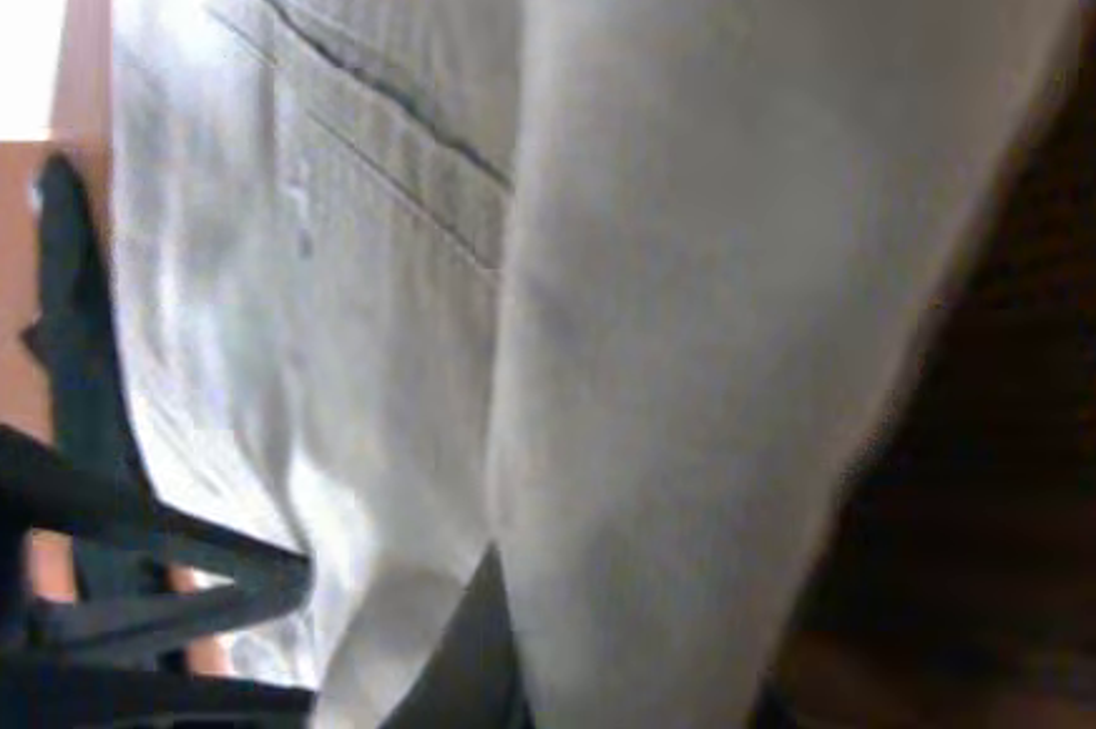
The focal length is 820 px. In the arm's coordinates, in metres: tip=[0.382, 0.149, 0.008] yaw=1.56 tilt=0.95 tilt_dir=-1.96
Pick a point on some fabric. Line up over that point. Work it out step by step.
Fabric: at (576, 89)
Spot straight below the gripper: (698, 534)
Error right in the picture: about -0.011 m
Error up in the picture: about 0.057 m
Picture right, in the arm's axes = (cos(yaw), sin(yaw)) = (cos(1.56), sin(1.56)) = (0.011, 1.000)
Picture up, in the arm's axes = (-sin(yaw), cos(yaw)) = (-1.000, 0.011)
Move = error right * picture right + error up * picture up = -0.011 * (0.011, 1.000) + 0.057 * (-1.000, 0.011) = (-0.057, -0.010) m
New position = tip + move = (0.382, 0.149) + (-0.057, -0.010) = (0.325, 0.139) m
Distance to move = sqrt((-0.057)^2 + (-0.010)^2) = 0.058 m
Lined up before the move (within 0.02 m)? 0.058 >= 0.02, so no
